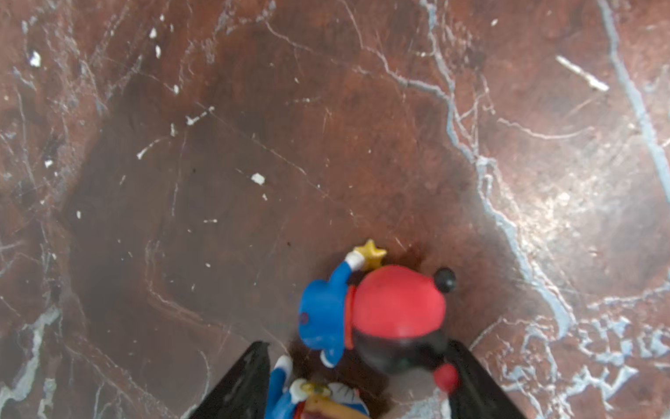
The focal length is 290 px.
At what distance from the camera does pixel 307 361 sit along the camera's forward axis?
12.5cm

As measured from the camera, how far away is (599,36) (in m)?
0.070

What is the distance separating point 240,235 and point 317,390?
5.9cm

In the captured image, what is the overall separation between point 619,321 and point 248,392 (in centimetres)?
10.9

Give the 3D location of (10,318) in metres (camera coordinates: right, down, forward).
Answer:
(-0.182, 0.057, 0.185)

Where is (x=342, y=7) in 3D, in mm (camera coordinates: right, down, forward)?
(3, -59, 89)

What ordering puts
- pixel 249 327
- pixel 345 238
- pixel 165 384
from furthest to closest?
pixel 165 384, pixel 249 327, pixel 345 238

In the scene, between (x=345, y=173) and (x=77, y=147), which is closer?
(x=345, y=173)

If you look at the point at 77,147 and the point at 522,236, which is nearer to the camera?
the point at 522,236

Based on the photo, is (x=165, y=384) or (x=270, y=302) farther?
(x=165, y=384)

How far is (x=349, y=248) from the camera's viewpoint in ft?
0.353

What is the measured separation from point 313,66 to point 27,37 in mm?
132

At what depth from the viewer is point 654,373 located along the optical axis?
0.278 feet

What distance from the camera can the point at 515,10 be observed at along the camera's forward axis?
0.246ft

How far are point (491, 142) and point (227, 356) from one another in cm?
13.4

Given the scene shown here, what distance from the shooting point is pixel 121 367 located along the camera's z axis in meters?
0.163

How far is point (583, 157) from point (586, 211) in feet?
0.049

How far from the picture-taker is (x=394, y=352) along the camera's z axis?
0.083m

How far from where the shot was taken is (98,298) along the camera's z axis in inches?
6.18

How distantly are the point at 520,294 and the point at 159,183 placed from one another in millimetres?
142

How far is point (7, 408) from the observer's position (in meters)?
0.207

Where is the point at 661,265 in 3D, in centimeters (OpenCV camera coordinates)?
(9.3, 1.5, 7.8)

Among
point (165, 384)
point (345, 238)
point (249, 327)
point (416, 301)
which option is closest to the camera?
point (416, 301)
